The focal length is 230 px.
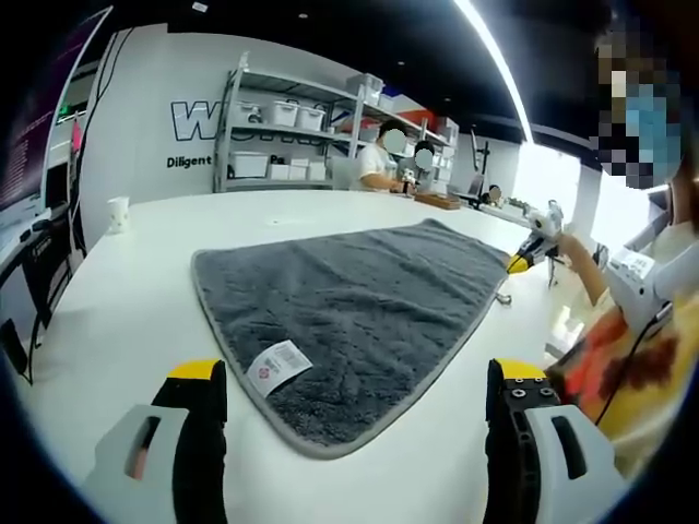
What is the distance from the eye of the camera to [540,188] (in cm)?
394.4

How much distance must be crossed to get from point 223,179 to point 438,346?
2.18 m

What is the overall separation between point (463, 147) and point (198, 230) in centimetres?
627.1

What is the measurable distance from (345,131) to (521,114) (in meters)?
3.05

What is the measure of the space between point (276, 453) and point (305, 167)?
2808 mm

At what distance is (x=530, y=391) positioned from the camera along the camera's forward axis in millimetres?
61

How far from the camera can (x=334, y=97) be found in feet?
7.67

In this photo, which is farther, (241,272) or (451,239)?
(451,239)

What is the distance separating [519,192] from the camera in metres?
4.37

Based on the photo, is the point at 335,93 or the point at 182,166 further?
the point at 335,93

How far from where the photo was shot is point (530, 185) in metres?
4.12

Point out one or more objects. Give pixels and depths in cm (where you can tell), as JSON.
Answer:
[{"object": "white table", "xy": [120, 316]}, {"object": "white label", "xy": [276, 365], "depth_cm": 15.5}, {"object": "paper cup", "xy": [117, 213]}, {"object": "grey towel", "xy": [359, 299], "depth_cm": 27.5}]

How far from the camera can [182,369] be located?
8.0cm

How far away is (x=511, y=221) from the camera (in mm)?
2639

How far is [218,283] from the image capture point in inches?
9.98

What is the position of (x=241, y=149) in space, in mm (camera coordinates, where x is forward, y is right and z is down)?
(2223, -1295, -1307)

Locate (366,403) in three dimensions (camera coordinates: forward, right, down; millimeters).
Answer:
(143, 9, 100)

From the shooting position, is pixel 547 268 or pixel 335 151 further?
pixel 335 151
